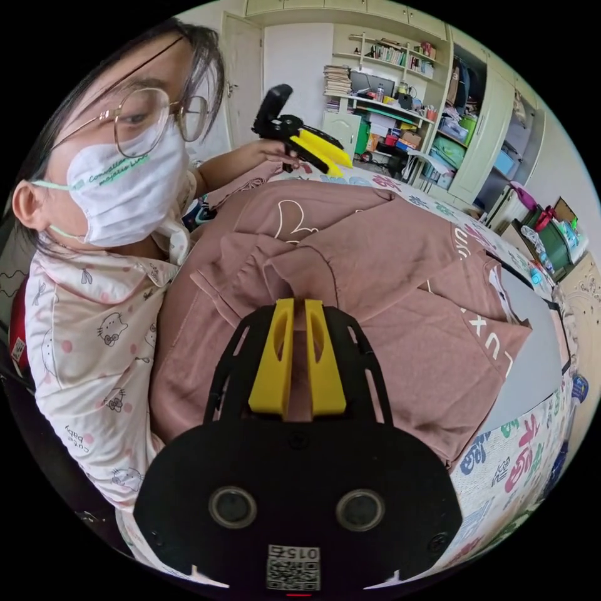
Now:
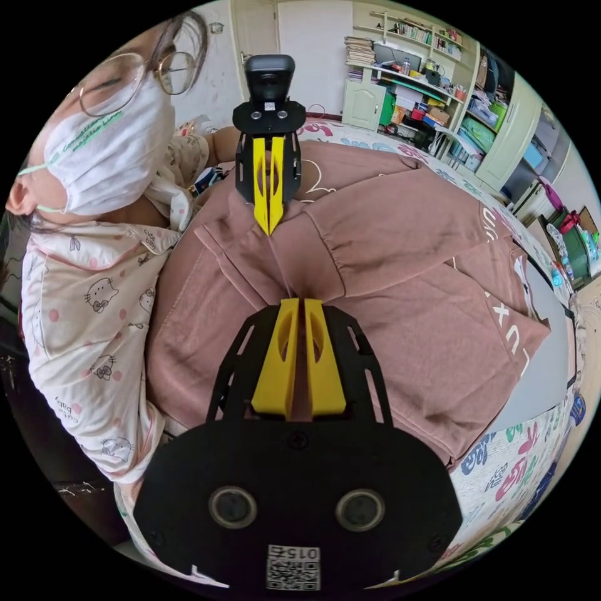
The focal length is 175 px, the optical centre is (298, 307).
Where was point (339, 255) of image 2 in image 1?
[324, 292]
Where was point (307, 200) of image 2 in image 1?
[292, 241]
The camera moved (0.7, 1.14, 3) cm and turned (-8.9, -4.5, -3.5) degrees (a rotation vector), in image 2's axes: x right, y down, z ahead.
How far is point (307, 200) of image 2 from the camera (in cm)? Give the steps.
Match in image 1: (292, 241)
Lens distortion: too large to triangulate
Depth ≈ 32.7 cm
